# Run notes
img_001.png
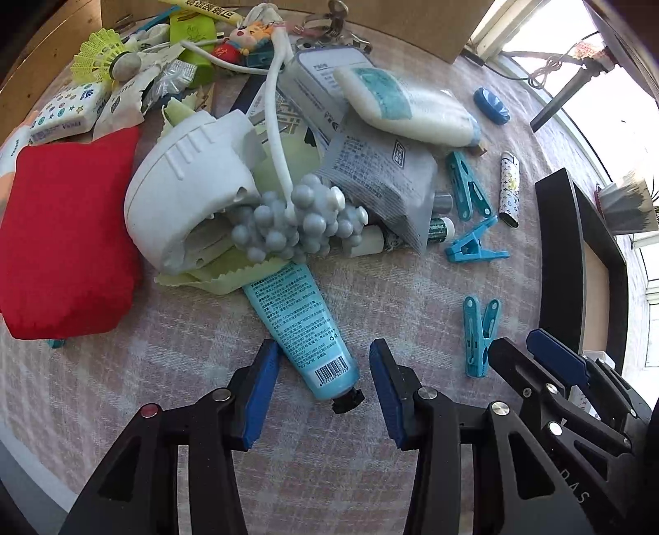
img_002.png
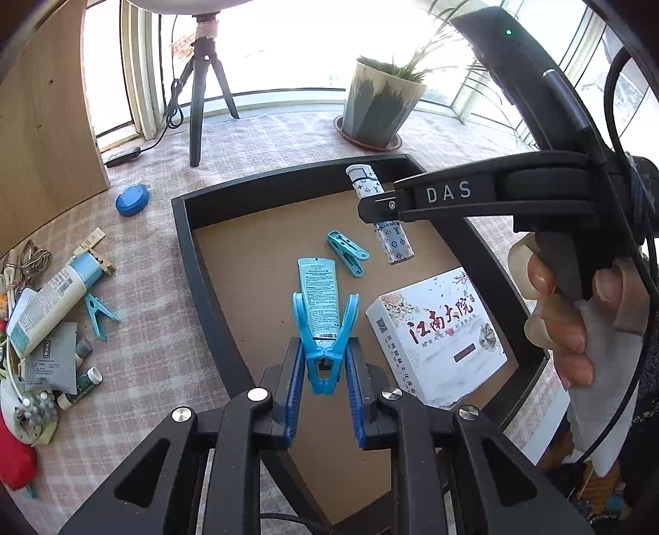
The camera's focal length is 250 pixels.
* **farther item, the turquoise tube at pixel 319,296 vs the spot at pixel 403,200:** the turquoise tube at pixel 319,296
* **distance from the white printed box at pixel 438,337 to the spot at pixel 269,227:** 20.6 cm
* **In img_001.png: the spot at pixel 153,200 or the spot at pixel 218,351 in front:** the spot at pixel 153,200
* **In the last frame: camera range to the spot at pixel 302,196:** 29.3 cm
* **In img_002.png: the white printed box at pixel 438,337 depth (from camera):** 20.6 cm
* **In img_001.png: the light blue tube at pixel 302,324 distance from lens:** 11.5 cm
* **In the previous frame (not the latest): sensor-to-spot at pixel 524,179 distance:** 18.3 cm
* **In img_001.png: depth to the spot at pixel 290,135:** 12.4 cm
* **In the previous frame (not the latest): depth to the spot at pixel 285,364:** 12.4 cm
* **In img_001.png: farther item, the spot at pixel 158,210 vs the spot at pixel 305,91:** the spot at pixel 305,91
